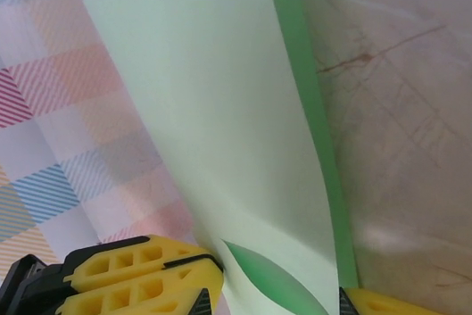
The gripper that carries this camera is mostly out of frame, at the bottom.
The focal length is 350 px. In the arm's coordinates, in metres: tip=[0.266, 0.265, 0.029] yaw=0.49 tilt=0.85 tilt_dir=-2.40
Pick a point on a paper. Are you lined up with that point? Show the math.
Paper: at (187, 27)
Where the gripper would land if lowered straight down: (316, 267)
Offset right in the image ≈ -0.049 m
Offset up in the image ≈ 0.058 m
Image right, in the arm's axes = (cos(yaw), sin(yaw)) = (cos(0.49), sin(0.49)) = (0.882, 0.471)
Image up, in the arm's axes = (-sin(yaw), cos(yaw)) = (-0.471, 0.882)
Move = offset right × image right + offset up × image up = -0.049 × (0.882, 0.471) + 0.058 × (-0.471, 0.882) = (-0.071, 0.028) m
Goal = tip + move = (0.266, 0.265) + (-0.071, 0.028) = (0.195, 0.293) m
Distance to move = √((-0.071)² + 0.028²) = 0.076 m
Lined up (within 0.02 m)? 0.076 ≥ 0.02, so no
